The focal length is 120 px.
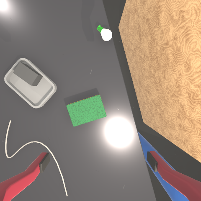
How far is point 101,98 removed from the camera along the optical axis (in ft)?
1.20

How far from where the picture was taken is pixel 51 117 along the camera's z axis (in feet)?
1.21

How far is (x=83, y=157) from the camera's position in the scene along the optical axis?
378mm

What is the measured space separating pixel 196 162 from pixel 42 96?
152.6 centimetres

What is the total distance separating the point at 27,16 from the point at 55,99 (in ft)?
0.83

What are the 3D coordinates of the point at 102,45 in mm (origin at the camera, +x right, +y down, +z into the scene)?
(6, -159, 355)

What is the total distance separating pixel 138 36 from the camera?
0.76m

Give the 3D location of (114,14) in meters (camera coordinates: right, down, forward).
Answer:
(0.121, -0.774, 1.112)

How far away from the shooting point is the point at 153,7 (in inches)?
21.06

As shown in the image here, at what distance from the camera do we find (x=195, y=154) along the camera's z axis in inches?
21.16

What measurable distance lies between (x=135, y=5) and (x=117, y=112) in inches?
26.43

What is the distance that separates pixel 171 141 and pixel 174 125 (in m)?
0.13

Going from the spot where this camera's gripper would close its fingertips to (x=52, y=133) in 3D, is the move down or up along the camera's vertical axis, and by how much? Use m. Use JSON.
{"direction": "down", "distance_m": 0.043}

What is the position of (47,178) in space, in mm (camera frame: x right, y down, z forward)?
(-168, 246, 382)

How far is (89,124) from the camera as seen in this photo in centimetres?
37.1

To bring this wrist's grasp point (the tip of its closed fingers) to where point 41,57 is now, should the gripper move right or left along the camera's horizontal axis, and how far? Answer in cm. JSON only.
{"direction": "left", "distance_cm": 17.1}

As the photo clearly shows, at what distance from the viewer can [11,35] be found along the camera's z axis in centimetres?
35.0

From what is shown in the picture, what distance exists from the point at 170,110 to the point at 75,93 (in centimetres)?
51.9

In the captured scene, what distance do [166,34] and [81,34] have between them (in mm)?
364

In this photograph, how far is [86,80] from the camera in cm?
36.1

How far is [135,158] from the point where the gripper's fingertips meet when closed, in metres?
0.30

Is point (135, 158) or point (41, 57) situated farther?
point (135, 158)
